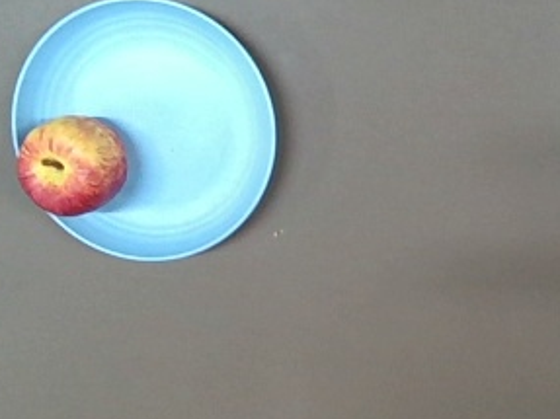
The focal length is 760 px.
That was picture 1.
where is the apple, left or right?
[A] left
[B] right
A
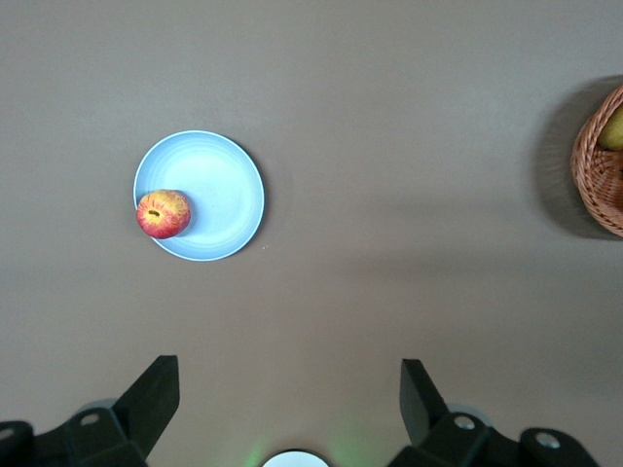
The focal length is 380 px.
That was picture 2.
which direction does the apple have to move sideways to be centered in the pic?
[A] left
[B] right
B
